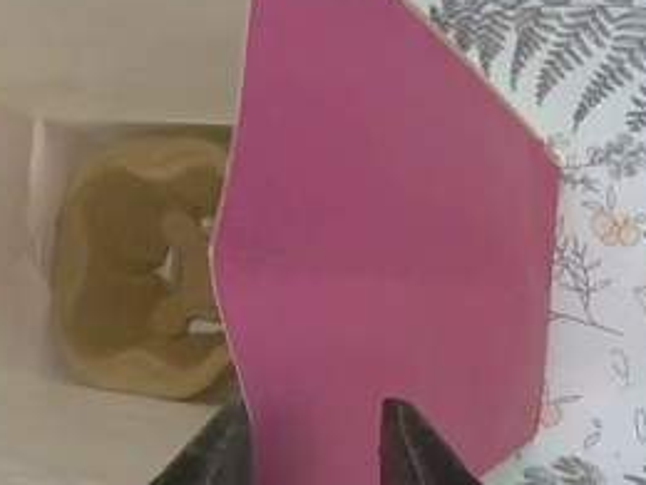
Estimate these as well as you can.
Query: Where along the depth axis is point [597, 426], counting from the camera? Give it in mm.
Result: 374
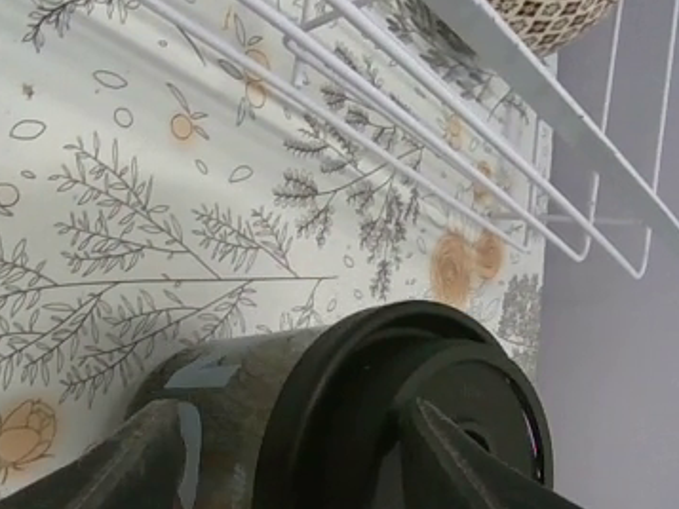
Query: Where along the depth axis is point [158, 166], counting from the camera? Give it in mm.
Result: 234
